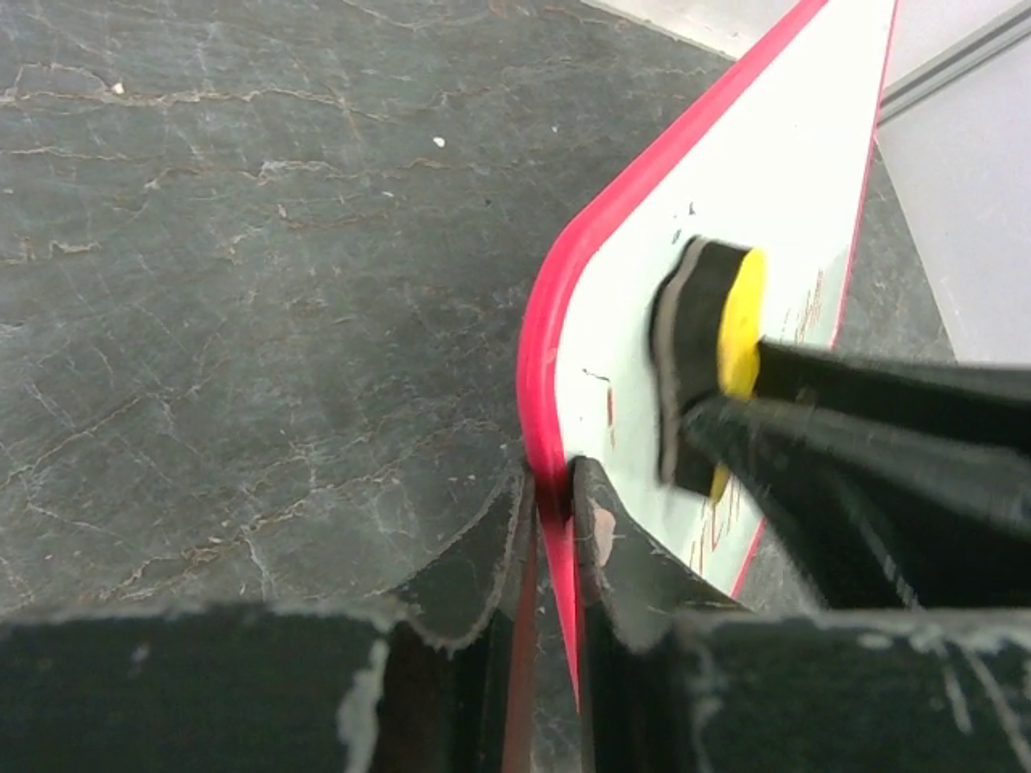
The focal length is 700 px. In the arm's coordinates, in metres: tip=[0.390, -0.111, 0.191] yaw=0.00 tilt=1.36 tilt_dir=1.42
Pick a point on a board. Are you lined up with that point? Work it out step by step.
Board: pixel (746, 177)
Spot straight below the gripper: (300, 585)
Offset right in the image ≈ 0.049 m
Offset up in the image ≈ 0.090 m
Image right, in the arm's axes = (cos(yaw), sin(yaw)) = (cos(0.00), sin(0.00)) = (1.000, 0.000)
Image up, in the arm's axes = (-sin(yaw), cos(yaw)) = (0.000, 1.000)
Move = offset right × image right + offset up × image up = 0.049 × (1.000, 0.000) + 0.090 × (0.000, 1.000) = (0.049, 0.090) m
Target = tip + move = (0.390, -0.111) + (0.049, 0.090) = (0.439, -0.021) m
Length of the move = √(0.049² + 0.090²) = 0.102 m
Lined up (within 0.02 m)? 0.102 ≥ 0.02, so no
